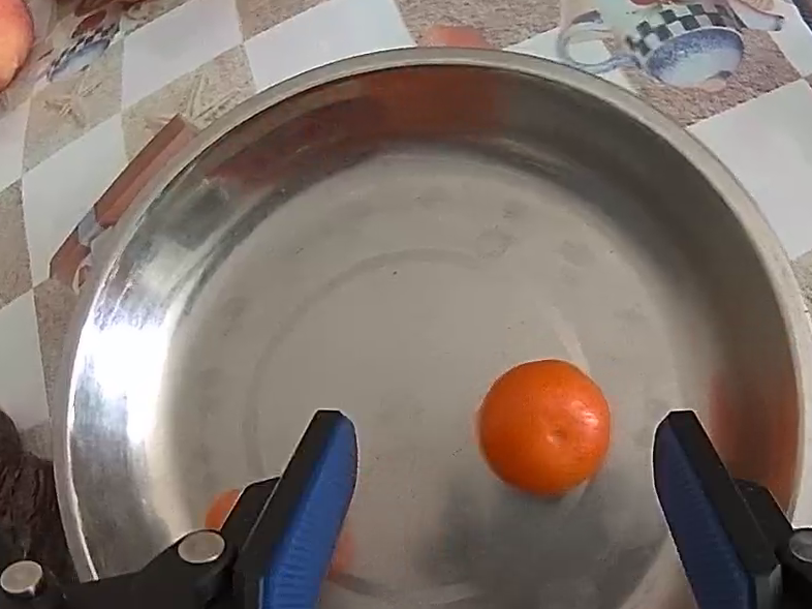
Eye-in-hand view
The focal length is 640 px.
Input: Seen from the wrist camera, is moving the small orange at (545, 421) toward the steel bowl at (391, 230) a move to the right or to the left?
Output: left
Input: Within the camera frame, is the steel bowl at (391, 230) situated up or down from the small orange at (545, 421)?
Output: up
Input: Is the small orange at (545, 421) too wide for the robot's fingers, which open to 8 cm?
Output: No.
